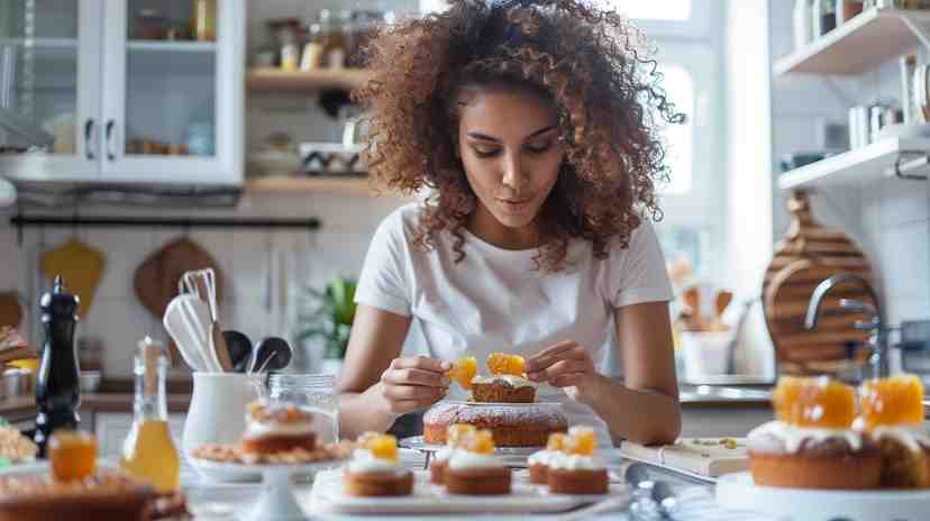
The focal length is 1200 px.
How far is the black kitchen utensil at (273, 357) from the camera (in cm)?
152.6
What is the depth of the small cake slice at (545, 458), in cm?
119.1
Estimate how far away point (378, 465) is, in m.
1.101
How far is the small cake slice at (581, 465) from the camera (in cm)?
113.0
